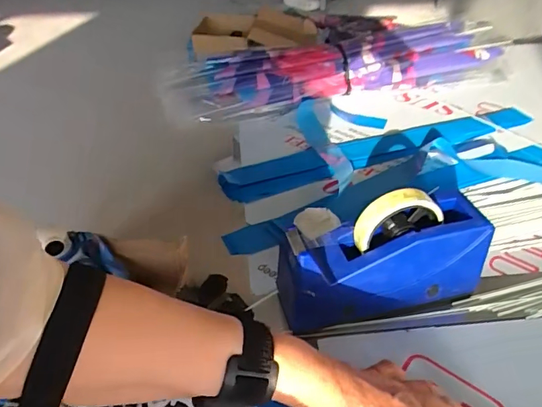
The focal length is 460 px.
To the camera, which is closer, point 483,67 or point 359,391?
point 359,391

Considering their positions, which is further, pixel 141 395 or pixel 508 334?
pixel 508 334

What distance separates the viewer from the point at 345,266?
0.434 m

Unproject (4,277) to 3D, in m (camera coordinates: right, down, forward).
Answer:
(-0.121, 0.034, 0.208)

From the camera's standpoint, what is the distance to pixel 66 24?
2342 mm

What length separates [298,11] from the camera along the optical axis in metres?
2.559

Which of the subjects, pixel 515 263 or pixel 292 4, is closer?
pixel 515 263

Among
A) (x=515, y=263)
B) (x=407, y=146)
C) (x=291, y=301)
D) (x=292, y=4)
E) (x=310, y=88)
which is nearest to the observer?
(x=291, y=301)

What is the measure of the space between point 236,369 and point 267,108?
583 mm

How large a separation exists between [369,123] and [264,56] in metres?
0.221

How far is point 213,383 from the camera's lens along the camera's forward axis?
286 millimetres

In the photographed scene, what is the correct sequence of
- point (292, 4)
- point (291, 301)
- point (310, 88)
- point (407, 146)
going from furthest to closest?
point (292, 4) → point (310, 88) → point (407, 146) → point (291, 301)

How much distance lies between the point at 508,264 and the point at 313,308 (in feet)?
0.829

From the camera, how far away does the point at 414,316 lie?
473mm

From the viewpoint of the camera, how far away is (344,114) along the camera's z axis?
2.718ft

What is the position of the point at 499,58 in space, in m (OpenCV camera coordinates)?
(0.444, -0.281, 0.890)

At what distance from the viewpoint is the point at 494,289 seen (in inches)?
19.60

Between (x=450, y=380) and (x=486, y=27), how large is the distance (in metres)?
0.750

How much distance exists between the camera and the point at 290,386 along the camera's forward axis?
300mm

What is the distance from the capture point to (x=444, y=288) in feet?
1.538

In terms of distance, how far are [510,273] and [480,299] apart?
2.61 inches

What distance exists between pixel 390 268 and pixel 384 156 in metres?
0.303

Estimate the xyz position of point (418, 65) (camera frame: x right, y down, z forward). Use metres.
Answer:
(0.274, -0.256, 0.851)
